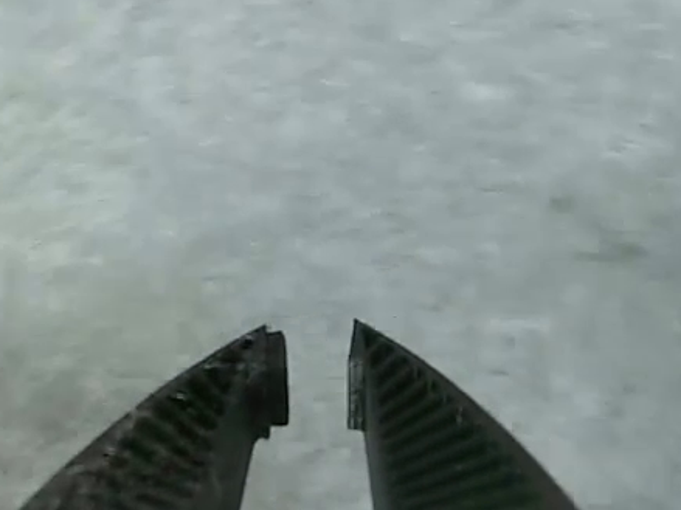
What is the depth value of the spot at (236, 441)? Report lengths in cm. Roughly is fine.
Looks like 11 centimeters.
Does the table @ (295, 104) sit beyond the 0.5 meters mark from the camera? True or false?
false
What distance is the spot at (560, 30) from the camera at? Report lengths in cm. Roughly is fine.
Maybe 28 centimeters.
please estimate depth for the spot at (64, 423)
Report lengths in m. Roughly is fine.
Close to 0.28 meters.
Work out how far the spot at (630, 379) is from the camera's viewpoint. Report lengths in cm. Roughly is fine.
Around 27 centimeters.
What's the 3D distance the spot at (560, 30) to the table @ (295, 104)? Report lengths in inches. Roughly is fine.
Straight line: 4 inches.
